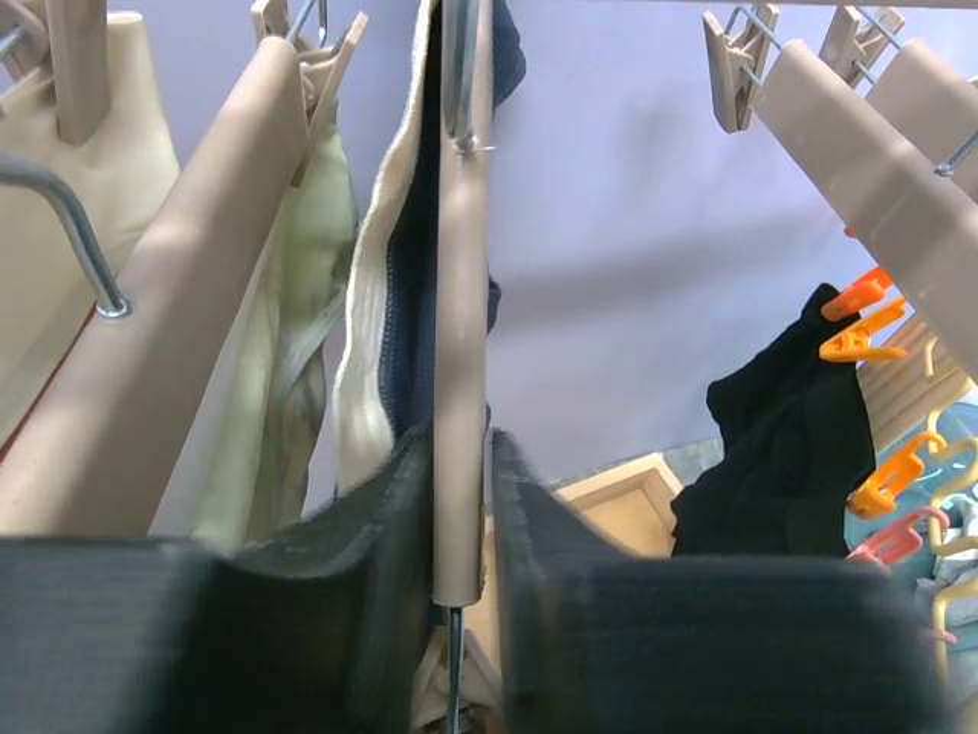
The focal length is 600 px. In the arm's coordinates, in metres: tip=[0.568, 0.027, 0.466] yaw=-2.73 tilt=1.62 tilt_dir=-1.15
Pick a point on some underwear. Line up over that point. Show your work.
Underwear: at (401, 306)
Where the gripper would land: (463, 441)
Gap right in the image ≈ -0.020 m
Gap up in the image ≈ 0.020 m
Image right, in the arm's axes = (cos(yaw), sin(yaw)) = (cos(-2.73), sin(-2.73)) = (-0.916, -0.400)
Image up, in the arm's axes = (-sin(yaw), cos(yaw)) = (0.400, -0.916)
Move = gap right * image right + gap up * image up = -0.020 * (-0.916, -0.400) + 0.020 * (0.400, -0.916) = (0.026, -0.010) m
New position = tip + move = (0.568, 0.027) + (0.026, -0.010) = (0.594, 0.017) m
Length of the move = sqrt(0.026^2 + (-0.010)^2) = 0.028 m
Lined up before moving (within 0.02 m)? 0.028 >= 0.02, so no
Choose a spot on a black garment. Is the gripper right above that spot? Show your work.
Black garment: at (780, 444)
Where the gripper would land: (463, 441)
Gap right in the image ≈ 0.246 m
Gap up in the image ≈ 0.161 m
Image right, in the arm's axes = (cos(yaw), sin(yaw)) = (cos(-2.73), sin(-2.73)) = (-0.916, -0.400)
Image up, in the arm's axes = (-sin(yaw), cos(yaw)) = (0.400, -0.916)
Move = gap right * image right + gap up * image up = 0.246 * (-0.916, -0.400) + 0.161 * (0.400, -0.916) = (-0.161, -0.246) m
New position = tip + move = (0.568, 0.027) + (-0.161, -0.246) = (0.407, -0.219) m
Length of the move = sqrt((-0.161)^2 + (-0.246)^2) = 0.294 m
Lined up (within 0.02 m)? 0.294 >= 0.02, so no
